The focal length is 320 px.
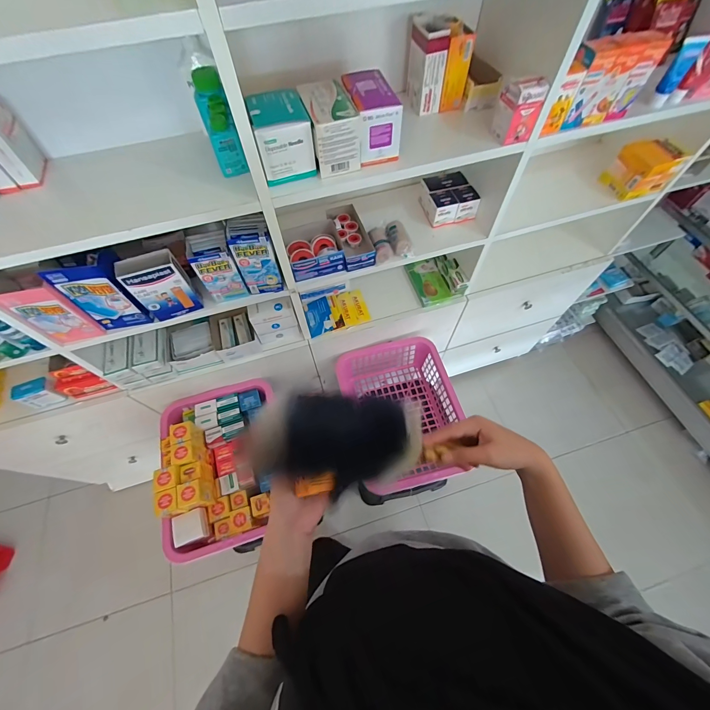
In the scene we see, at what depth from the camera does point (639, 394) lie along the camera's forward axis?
143.4 cm

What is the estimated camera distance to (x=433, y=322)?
1.045 m

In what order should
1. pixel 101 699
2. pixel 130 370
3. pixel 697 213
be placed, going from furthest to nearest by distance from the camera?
1. pixel 697 213
2. pixel 101 699
3. pixel 130 370

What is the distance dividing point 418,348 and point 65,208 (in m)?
0.882

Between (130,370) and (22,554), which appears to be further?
(22,554)

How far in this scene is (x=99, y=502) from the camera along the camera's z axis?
129.3 cm

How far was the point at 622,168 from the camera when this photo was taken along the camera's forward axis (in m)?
0.794

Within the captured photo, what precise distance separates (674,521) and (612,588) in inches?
57.11

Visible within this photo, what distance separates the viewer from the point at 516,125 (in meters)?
0.550

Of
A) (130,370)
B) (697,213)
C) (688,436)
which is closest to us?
(130,370)

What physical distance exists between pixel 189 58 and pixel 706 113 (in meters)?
1.050

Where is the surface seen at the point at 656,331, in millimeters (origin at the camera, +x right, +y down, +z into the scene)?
(1375, -105, 1454)

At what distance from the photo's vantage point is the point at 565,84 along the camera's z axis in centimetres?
52.6

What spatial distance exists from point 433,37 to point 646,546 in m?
1.929

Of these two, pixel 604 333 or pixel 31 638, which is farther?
pixel 604 333

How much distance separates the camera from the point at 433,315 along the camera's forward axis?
1030 millimetres

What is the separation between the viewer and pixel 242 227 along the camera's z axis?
0.614 m

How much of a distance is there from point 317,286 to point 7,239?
1.995ft

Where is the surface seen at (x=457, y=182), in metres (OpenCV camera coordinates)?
(0.263, -0.440, 0.815)

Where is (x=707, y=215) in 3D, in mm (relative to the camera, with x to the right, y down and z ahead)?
(1328, -527, 1199)

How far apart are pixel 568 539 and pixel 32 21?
111.6 centimetres

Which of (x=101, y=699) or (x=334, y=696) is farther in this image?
(x=101, y=699)

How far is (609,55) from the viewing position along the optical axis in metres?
0.506
